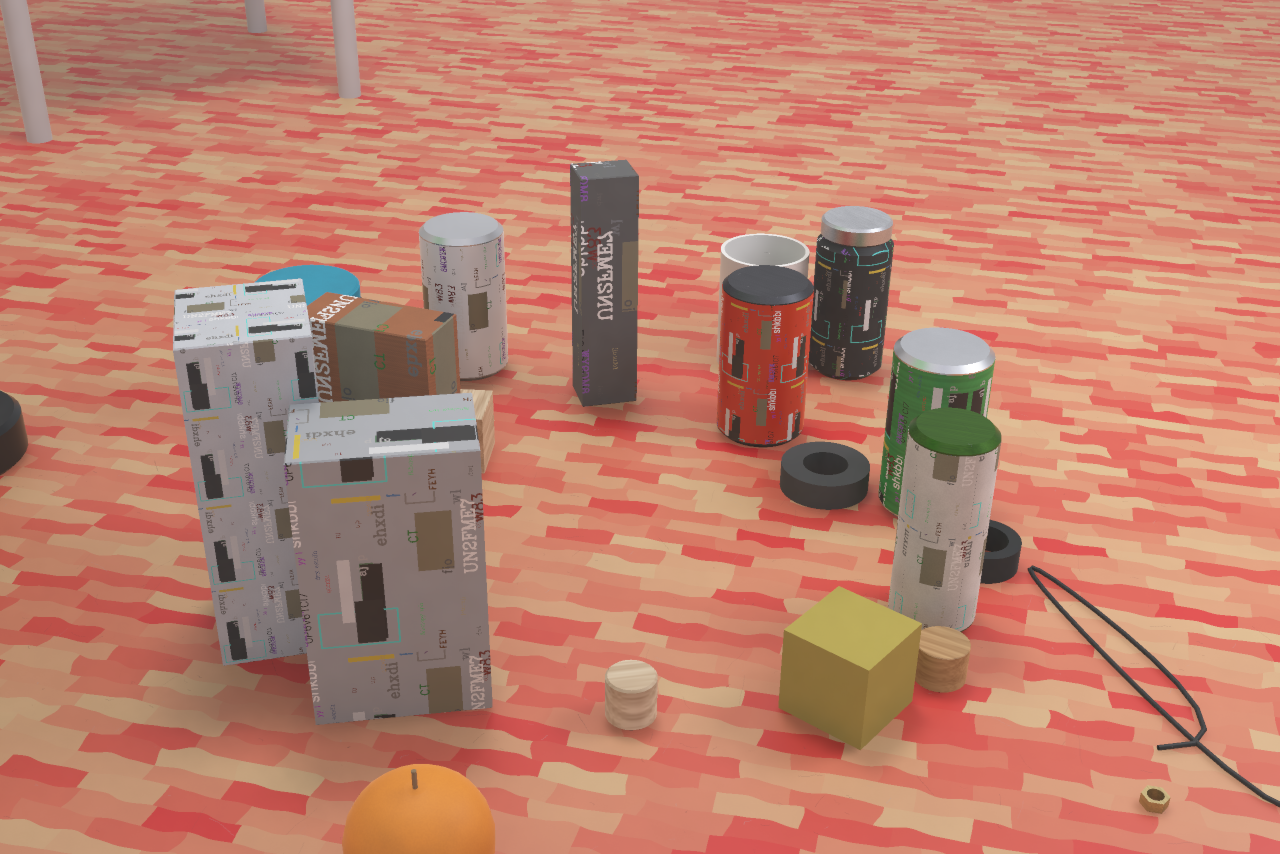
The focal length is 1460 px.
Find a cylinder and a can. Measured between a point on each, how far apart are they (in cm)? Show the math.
Cylinder: pixel (942, 659), depth ≈ 82.9 cm
Can: pixel (764, 355), depth ≈ 104.6 cm
Offset in the image plane ≈ 20.1 cm
Depth offset = 104.6 − 82.9 = 21.7 cm
Distance = √(offset in the image plane² + depth offset²) = √(20.1² + 21.7²) = 29.6 cm
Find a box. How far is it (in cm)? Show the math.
Pixel: (242, 452)
Edges: (234, 285), (286, 656)
Size in pixels = √((286 − 234)² + (656 − 285)²) = 375 px
True size ≈ 21.9 cm
Distance from the camera = focal length × true size / size in pixels = 1460 × 21.9 / 375 = 85.3 cm
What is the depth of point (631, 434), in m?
1.103
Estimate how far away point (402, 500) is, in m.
0.749
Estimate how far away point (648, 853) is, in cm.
72.9
